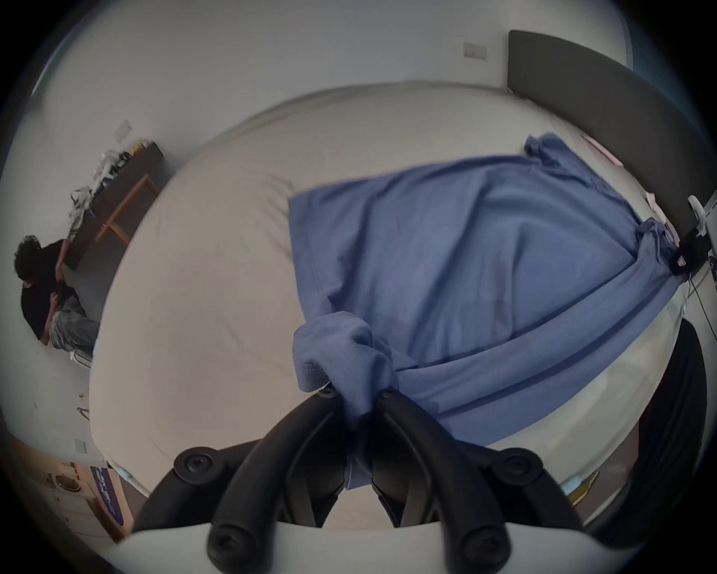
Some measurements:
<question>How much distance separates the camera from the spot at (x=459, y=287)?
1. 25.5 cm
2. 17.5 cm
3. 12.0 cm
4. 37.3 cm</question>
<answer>2.</answer>
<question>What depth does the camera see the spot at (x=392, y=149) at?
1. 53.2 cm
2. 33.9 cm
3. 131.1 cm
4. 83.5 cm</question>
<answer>2.</answer>
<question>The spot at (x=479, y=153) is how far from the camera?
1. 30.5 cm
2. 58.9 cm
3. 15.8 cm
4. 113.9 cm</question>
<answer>1.</answer>
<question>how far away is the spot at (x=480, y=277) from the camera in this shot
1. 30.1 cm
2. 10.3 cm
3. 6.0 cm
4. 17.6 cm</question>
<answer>4.</answer>
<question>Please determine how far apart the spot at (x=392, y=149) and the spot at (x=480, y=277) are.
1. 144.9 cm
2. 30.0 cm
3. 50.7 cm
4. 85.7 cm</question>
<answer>2.</answer>
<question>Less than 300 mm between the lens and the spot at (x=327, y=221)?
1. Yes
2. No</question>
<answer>1.</answer>
